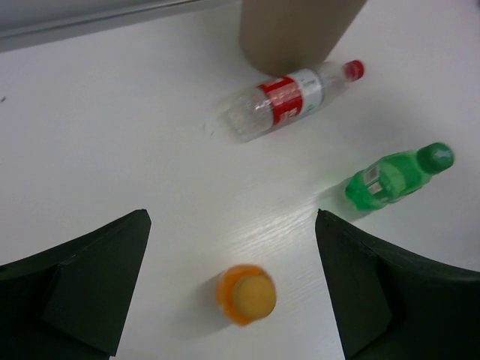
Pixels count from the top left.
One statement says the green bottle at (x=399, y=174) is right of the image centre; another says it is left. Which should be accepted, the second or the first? The first
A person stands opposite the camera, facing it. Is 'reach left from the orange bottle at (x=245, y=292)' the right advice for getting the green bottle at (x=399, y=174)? Yes
